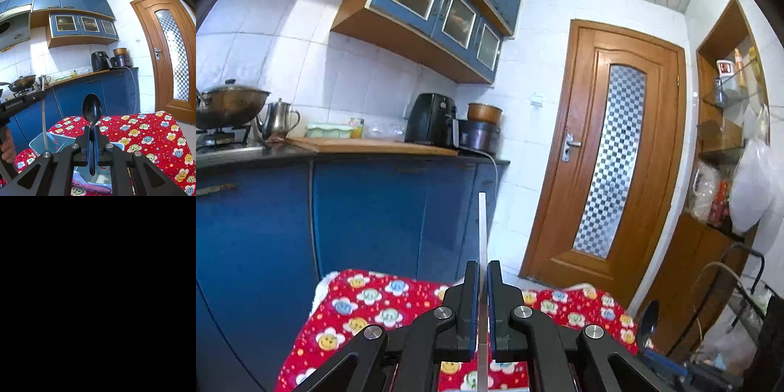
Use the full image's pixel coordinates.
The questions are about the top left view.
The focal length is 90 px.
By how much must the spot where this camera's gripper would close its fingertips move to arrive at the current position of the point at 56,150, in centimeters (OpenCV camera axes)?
(-10.0, 9.2, 7.1)

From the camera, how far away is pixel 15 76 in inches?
30.61

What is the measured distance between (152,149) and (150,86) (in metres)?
1.284

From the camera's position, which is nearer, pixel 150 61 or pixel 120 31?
pixel 150 61

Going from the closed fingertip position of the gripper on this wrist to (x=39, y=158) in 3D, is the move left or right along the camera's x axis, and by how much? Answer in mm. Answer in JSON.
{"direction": "left", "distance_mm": 39}

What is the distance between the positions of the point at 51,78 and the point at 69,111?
0.612m

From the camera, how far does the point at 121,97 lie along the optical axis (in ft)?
3.800

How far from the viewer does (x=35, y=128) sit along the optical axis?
1.930 ft

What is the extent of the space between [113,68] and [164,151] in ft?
3.740

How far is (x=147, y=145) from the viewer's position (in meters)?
0.210

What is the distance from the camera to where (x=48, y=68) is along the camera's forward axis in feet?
3.402

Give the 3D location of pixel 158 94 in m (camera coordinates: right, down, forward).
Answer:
(0.903, -0.062, 1.174)

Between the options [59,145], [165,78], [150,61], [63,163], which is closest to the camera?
[63,163]

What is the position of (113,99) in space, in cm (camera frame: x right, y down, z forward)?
(18.7, 2.1, 107.7)

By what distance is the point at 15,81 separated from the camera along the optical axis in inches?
21.85

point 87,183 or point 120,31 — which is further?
point 120,31

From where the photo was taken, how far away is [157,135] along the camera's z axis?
0.758ft

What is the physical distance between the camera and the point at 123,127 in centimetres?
32.6

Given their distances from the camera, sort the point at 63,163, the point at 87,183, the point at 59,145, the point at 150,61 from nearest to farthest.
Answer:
1. the point at 63,163
2. the point at 87,183
3. the point at 59,145
4. the point at 150,61

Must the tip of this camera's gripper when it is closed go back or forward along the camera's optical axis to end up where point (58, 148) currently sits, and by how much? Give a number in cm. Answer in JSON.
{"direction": "forward", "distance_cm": 6.5}

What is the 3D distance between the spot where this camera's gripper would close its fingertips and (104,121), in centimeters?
28.1

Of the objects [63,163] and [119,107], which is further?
[119,107]

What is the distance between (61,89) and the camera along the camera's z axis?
696 mm

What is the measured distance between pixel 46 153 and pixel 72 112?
739mm

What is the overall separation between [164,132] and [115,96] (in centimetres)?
85.9

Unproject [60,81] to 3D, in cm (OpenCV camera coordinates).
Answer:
(-29.0, -13.6, 67.5)

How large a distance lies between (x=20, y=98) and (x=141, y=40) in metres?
1.511
